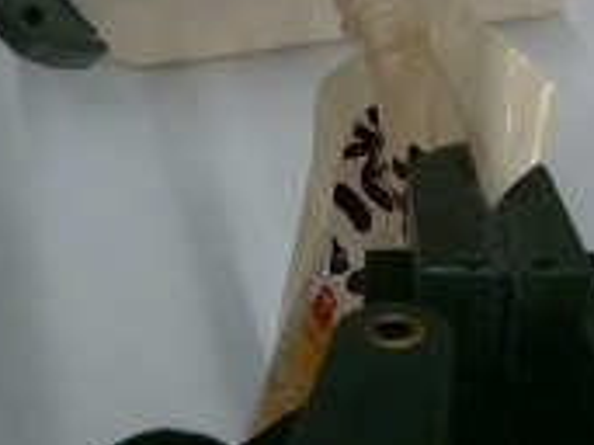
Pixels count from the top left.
Q1. Estimate the depth separation of the surface at (276, 39) relative to the surface at (303, 328).
A1. ~14.2 cm

Q2. Estimate the depth separation of the surface at (380, 60) relative to the surface at (567, 293).
A2. ~5.0 cm

Q3. Estimate the depth separation of the surface at (8, 387) relative to the surface at (456, 182).
A3. ~13.5 cm

Q4. What's the depth to the surface at (488, 199)?
A4. ~9.7 cm

Q5. distance from the surface at (380, 60) to the surface at (276, 39)?
A5. ~18.5 cm

Q6. Could you work out the distance between the surface at (456, 182) and the surface at (8, 387)?
A6. ~17.8 cm

